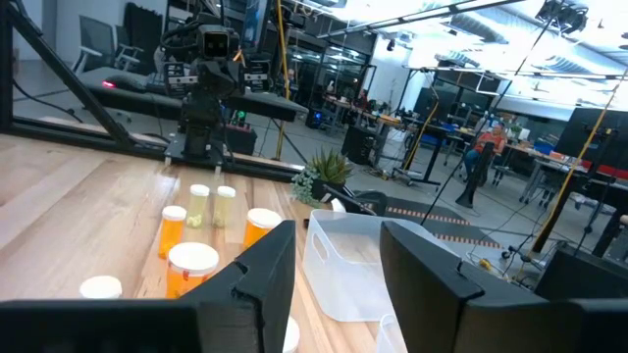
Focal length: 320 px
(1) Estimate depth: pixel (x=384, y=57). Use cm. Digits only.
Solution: 531
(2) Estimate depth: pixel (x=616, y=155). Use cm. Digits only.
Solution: 216
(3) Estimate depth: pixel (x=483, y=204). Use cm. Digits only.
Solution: 448
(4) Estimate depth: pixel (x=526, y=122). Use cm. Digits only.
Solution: 485
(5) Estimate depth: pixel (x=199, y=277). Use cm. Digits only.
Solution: 29
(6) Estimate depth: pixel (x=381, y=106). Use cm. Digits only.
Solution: 525
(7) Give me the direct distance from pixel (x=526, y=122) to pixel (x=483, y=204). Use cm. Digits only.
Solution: 156
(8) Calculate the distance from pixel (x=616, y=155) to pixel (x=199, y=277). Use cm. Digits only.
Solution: 290
